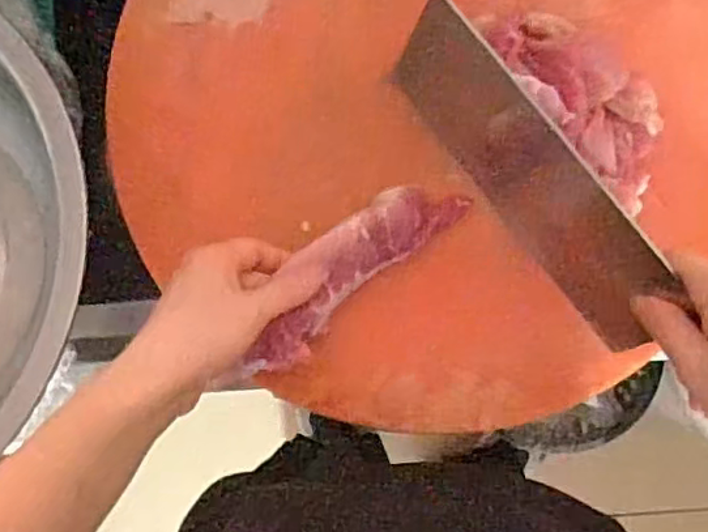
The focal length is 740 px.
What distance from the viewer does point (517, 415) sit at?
46.9 centimetres

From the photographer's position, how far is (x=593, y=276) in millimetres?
465

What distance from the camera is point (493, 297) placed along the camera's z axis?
479 millimetres

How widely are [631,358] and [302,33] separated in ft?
0.99

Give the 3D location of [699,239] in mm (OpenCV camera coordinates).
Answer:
(220, -17, 474)

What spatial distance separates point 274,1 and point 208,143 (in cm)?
10.6

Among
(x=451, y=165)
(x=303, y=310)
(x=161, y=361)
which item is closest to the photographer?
(x=161, y=361)

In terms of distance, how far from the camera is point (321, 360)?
46.3cm

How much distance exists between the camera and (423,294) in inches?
18.86

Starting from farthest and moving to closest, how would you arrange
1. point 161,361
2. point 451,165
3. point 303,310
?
1. point 451,165
2. point 303,310
3. point 161,361

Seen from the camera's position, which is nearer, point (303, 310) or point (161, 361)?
point (161, 361)

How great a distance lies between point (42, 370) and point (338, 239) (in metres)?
0.18

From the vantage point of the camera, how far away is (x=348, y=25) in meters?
0.50

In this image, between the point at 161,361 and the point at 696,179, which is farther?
the point at 696,179

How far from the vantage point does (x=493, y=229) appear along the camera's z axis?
476 mm

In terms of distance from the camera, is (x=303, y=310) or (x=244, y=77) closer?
(x=303, y=310)

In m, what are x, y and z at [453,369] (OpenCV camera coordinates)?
(0.064, 0.066, 0.477)

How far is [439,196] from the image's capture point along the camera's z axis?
47.8cm

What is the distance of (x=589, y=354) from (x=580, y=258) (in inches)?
2.40

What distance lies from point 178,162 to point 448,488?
275 mm

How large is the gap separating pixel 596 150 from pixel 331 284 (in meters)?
0.18

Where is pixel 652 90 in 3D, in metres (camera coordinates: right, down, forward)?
(0.187, -0.110, 0.466)

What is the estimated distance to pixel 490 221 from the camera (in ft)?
1.56
